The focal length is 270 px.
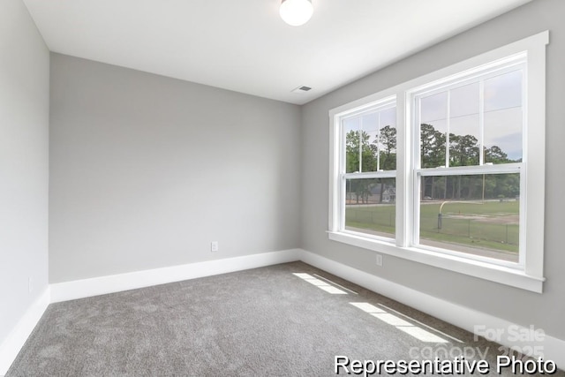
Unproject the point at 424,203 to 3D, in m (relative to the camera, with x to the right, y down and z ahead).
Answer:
(1.46, 0.15, 2.83)

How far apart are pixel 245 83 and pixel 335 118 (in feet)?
4.32

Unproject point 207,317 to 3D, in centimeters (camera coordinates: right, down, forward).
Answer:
(-69, 119, 253)

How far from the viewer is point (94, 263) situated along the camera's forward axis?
3006mm

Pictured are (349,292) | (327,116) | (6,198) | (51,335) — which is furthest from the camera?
(327,116)

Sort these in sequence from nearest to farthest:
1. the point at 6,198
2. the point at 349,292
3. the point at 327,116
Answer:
1. the point at 6,198
2. the point at 349,292
3. the point at 327,116

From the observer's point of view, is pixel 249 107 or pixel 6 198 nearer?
pixel 6 198

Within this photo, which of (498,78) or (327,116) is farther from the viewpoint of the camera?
(327,116)

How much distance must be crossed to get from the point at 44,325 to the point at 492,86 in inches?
170

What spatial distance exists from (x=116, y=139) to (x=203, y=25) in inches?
65.4

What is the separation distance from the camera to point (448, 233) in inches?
104

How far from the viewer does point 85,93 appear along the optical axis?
2.96 meters

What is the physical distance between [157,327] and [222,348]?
0.68 m

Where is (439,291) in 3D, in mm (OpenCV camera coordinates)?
(1454, 958, 2543)

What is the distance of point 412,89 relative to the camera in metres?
2.80

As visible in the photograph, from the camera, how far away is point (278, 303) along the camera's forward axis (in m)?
2.85

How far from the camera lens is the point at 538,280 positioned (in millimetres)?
1929

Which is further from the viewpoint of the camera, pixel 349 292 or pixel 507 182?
pixel 349 292

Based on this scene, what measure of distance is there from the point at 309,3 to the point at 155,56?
1.79m

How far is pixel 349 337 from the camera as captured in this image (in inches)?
86.6

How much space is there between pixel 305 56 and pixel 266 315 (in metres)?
2.62

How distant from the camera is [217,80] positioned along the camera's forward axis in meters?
3.53

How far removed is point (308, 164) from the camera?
4.38 metres
